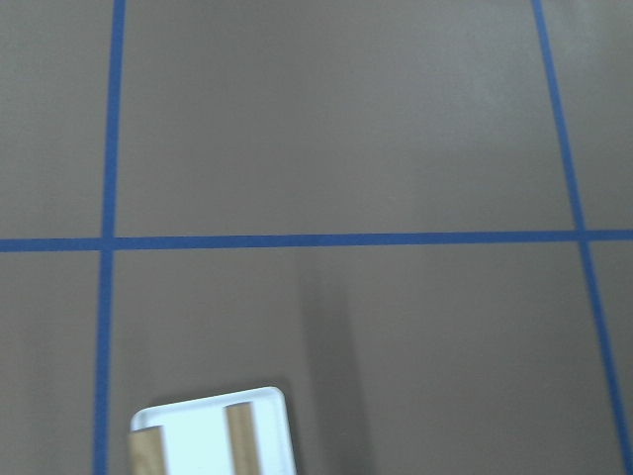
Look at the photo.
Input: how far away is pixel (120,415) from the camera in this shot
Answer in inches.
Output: I'd say 12.7 inches.
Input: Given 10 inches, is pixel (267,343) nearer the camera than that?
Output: no
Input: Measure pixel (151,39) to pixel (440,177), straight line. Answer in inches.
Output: That's roughly 10.9 inches.
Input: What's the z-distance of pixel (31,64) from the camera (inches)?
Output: Pixel (31,64) sits about 14.8 inches away.
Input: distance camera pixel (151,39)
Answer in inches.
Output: Estimated at 15.7 inches.
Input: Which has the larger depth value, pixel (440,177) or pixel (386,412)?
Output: It would be pixel (440,177).
